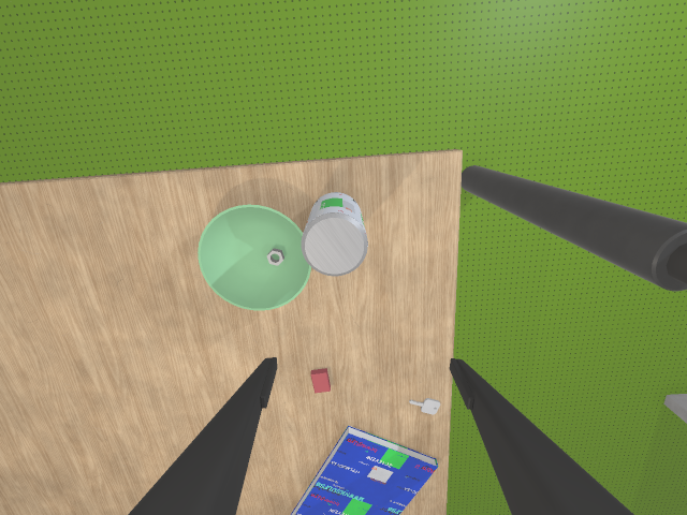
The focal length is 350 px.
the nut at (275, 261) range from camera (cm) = 46.7
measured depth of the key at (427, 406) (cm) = 56.1
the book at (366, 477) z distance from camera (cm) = 59.7
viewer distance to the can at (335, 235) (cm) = 33.8
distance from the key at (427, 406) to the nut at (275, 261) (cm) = 33.7
